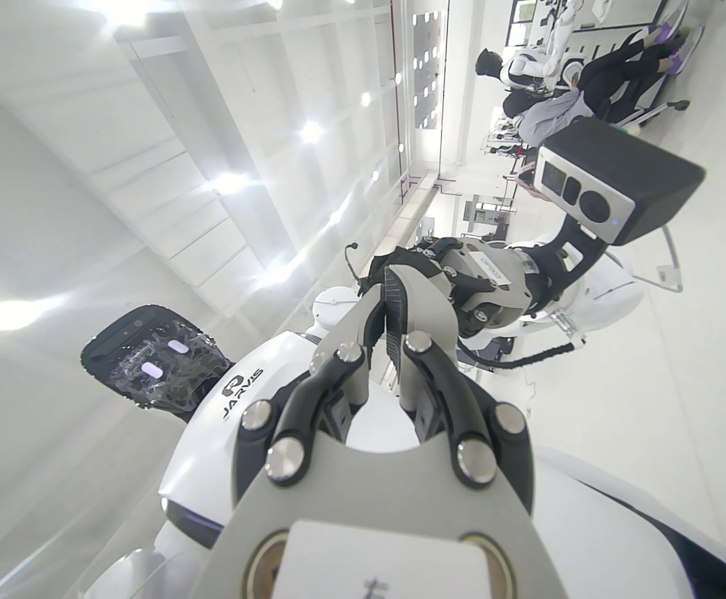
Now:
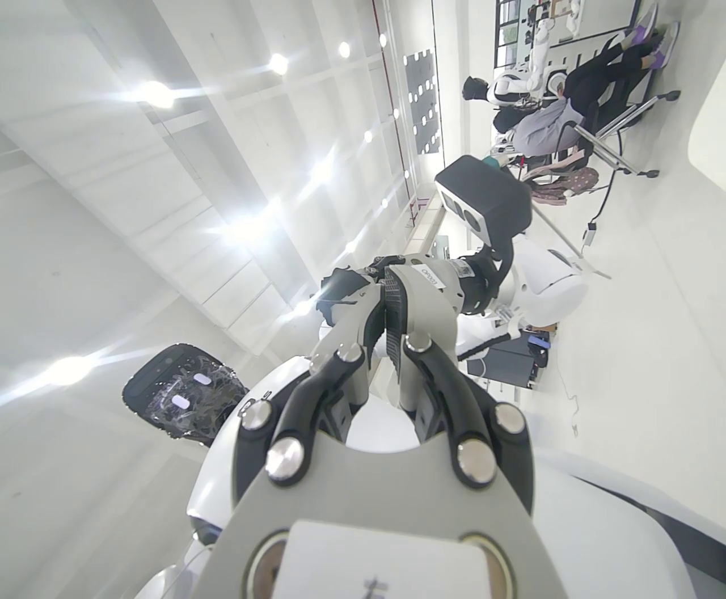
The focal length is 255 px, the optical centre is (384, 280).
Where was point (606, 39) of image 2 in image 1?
[627, 33]
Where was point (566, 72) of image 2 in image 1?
[583, 62]
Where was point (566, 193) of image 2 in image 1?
hidden
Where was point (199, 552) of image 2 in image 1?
[172, 537]
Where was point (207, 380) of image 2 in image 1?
[184, 348]
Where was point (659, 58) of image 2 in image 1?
[676, 63]
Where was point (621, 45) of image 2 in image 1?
[644, 42]
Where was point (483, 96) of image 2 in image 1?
[496, 74]
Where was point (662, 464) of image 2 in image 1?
[605, 449]
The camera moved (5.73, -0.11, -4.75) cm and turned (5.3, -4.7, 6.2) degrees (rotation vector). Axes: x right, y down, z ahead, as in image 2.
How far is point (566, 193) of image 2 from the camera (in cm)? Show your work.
Match in image 1: hidden, so can't triangulate
Estimated depth ≈ 218.3 cm
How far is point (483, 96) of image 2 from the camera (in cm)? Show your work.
Match in image 1: (496, 74)
Lens distortion: small
Without the rotation = (496, 74) rotated by (-5.3, 4.7, -6.2) degrees = (492, 93)
Disparity in x = 492 - 483 = 9 px, too small to triangulate
Estimated depth ≈ 251.9 cm
